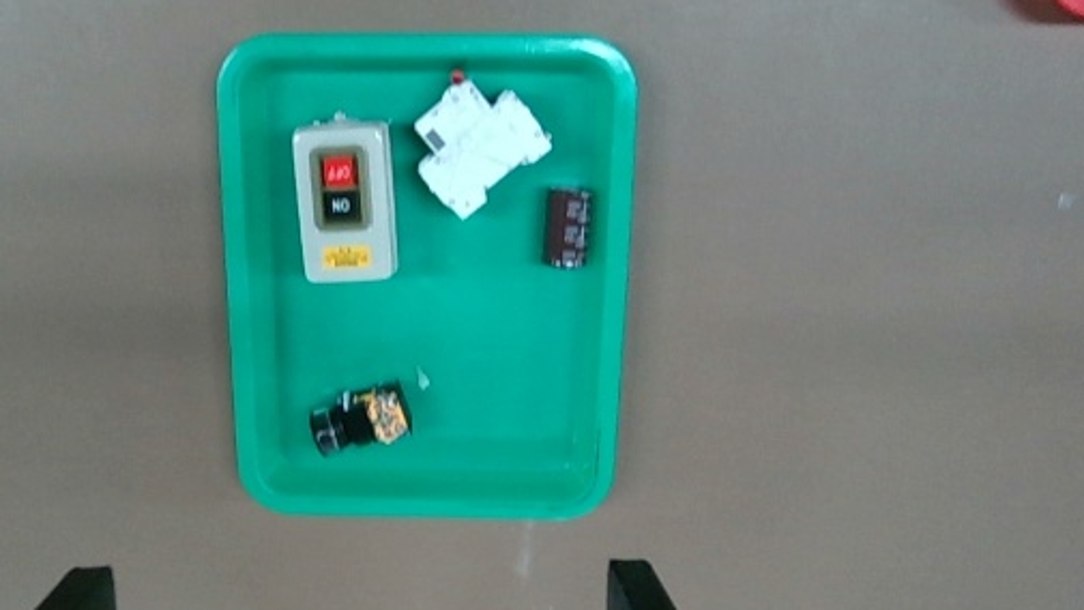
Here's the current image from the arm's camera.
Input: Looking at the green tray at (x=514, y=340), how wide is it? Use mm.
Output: 263
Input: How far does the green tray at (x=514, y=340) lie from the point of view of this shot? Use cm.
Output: 58.7
